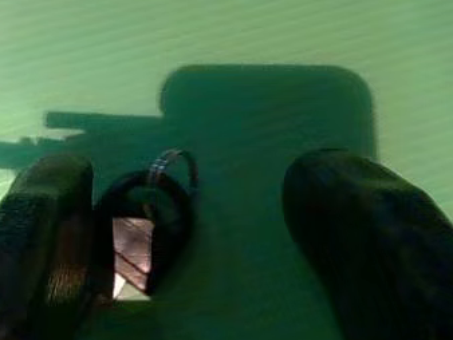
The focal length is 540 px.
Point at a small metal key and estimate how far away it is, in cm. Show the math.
Location: (148, 208)
Edge pixels: (114, 264), (190, 156)
Size in pixels = sqrt((190 - 114)^2 + (264 - 156)^2) = 132 px
True size ≈ 2.7 cm
Distance = focal length * true size / size in pixels = 540 * 2.7 / 132 = 11.0 cm
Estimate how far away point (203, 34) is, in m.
0.12
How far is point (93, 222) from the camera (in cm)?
10.4
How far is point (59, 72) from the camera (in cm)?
11.7
